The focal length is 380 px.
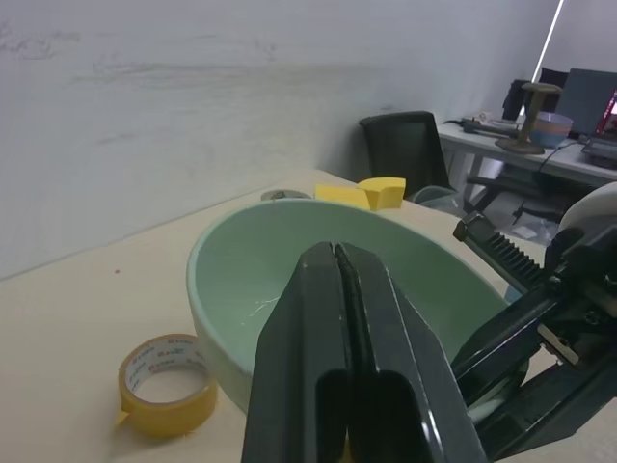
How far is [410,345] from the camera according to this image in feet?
0.203

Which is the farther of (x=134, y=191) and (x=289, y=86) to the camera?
(x=289, y=86)

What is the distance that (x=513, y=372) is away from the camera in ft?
0.405

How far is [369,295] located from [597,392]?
0.103m

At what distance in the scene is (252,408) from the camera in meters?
0.059

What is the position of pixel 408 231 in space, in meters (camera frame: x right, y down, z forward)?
(0.059, -0.001, 0.223)

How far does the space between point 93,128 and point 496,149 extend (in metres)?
1.170

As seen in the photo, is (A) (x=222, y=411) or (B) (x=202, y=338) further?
(A) (x=222, y=411)

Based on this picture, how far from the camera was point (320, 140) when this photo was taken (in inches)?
33.38

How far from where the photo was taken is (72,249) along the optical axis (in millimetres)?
497

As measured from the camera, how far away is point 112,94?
46.5 cm

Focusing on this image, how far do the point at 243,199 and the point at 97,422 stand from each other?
0.463 m

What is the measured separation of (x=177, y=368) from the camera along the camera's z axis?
0.346m

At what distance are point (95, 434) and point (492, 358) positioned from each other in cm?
30.8

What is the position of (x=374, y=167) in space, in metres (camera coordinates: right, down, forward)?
(0.164, -0.162, 0.938)

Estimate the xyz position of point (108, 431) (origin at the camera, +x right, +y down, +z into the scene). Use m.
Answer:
(-0.158, 0.158, 0.297)

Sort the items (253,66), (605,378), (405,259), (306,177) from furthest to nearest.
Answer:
(306,177)
(253,66)
(405,259)
(605,378)

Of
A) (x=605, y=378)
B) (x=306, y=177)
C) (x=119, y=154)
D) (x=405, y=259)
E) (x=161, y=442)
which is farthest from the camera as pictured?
(x=306, y=177)

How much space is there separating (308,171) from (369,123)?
0.213 m

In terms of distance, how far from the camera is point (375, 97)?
94.7 cm

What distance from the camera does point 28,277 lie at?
1.507ft

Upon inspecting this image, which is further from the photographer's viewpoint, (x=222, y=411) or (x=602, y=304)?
(x=222, y=411)

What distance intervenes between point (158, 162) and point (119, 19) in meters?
0.184
